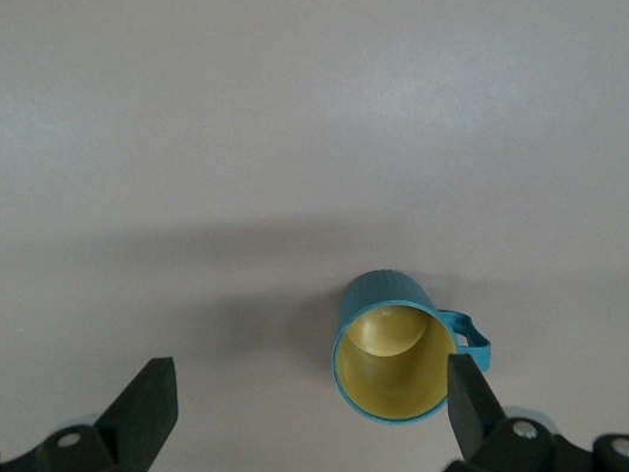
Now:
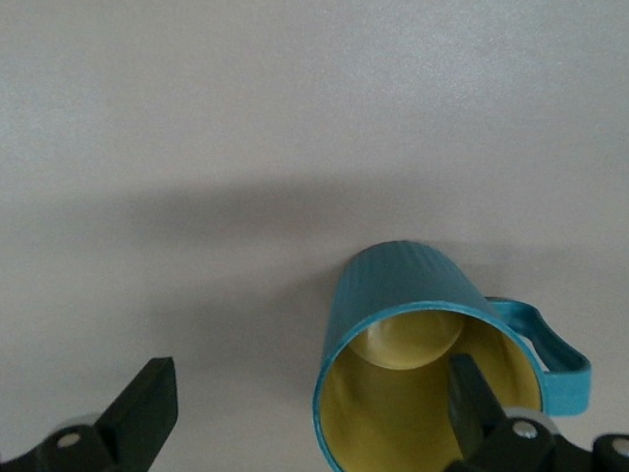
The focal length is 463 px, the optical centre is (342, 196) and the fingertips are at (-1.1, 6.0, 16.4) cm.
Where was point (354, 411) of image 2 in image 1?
[358, 380]
